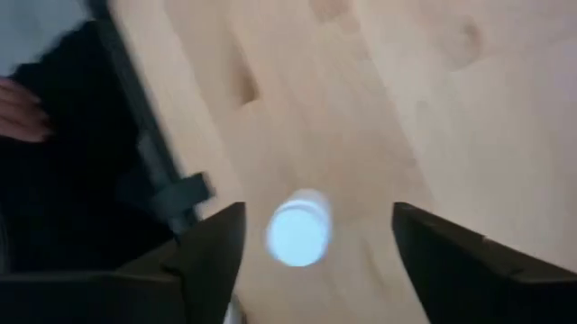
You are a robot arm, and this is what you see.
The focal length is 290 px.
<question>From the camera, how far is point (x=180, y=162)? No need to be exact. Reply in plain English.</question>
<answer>In this image, the depth of point (x=180, y=162) is roughly 0.26 m.</answer>
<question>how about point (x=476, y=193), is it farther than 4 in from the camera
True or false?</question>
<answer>True.</answer>
